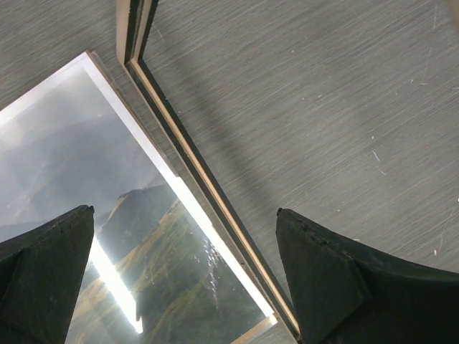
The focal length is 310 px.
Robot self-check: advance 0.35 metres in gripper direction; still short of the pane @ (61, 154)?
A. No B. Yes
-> A
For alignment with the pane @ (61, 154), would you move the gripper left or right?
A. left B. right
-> A
